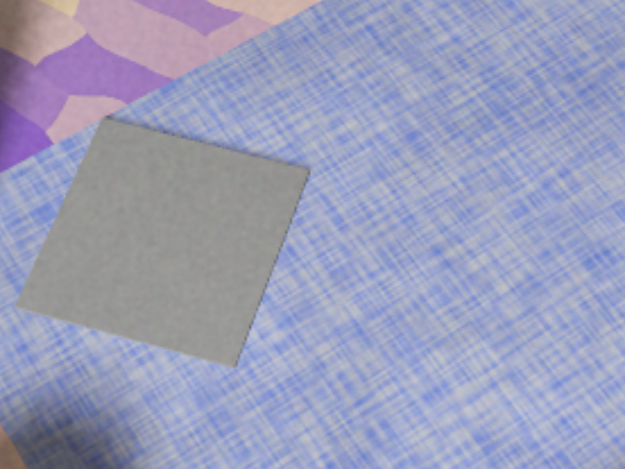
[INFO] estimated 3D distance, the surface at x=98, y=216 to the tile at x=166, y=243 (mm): 31
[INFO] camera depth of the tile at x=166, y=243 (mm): 553
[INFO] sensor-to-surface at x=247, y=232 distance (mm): 553
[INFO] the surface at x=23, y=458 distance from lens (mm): 515
